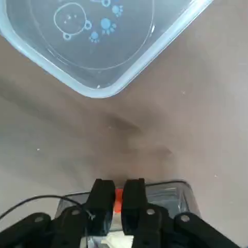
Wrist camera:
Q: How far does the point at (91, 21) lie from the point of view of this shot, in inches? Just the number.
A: 6.0
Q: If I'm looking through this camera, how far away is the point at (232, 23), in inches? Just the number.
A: 6.0
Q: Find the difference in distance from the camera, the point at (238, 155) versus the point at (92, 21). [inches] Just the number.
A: 3.4
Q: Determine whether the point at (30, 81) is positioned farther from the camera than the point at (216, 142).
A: no
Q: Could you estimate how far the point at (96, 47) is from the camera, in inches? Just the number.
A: 6.4
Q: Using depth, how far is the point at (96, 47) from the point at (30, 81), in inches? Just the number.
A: 2.7
